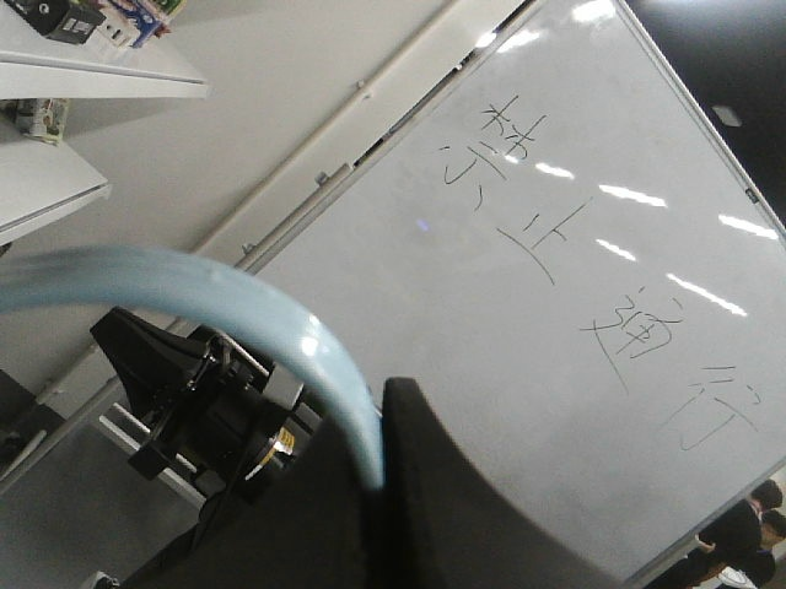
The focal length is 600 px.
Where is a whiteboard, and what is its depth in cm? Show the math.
Pixel: (553, 246)
Opposite edges: (421, 123), (763, 477)
Apparent span = √((763 − 421)² + (477 − 123)²) = 492 px
Real span ≈ 101.5 cm
Distance = focal length × real span ÷ apparent span = 600 × 101.5 ÷ 492 = 123.8 cm
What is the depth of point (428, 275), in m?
1.188
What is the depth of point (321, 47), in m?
1.364
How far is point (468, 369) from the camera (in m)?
1.228
